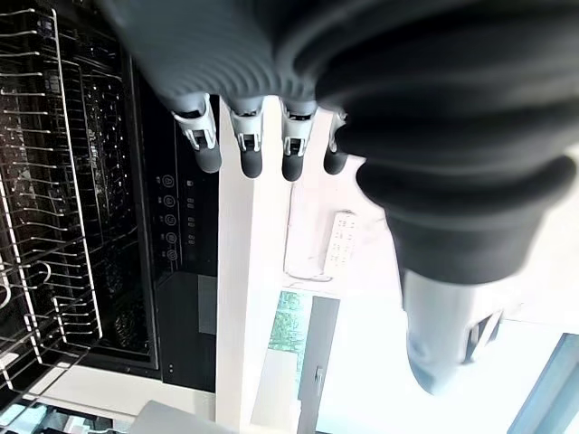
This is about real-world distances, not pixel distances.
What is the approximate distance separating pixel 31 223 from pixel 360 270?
0.767 m

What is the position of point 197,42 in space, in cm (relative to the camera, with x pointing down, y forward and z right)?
(-4.2, 6.2, -2.1)

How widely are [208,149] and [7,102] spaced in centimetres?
36.1

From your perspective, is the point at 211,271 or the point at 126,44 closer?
the point at 126,44

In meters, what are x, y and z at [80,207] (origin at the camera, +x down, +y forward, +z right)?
(-0.033, 0.366, -0.276)

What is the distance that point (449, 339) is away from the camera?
0.241ft

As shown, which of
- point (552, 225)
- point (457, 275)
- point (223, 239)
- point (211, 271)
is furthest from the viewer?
point (552, 225)

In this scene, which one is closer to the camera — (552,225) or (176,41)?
(176,41)

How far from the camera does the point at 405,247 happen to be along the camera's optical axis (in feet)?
0.208

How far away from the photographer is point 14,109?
32.9 cm

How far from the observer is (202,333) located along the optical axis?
0.393m

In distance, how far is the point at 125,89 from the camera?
11.76 inches

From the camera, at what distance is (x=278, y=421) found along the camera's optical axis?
619 mm

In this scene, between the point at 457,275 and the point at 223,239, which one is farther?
the point at 223,239

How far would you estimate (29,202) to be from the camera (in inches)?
14.48

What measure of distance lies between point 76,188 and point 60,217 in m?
0.051

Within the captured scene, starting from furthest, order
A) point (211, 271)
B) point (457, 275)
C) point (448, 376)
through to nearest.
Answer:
point (211, 271) → point (448, 376) → point (457, 275)

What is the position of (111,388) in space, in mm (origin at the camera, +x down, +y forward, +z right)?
(260, 470, -305)

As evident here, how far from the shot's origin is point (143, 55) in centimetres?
7.0

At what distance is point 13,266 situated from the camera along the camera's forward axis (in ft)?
1.225

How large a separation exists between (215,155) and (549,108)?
14.1 cm

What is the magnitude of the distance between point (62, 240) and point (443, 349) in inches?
18.39
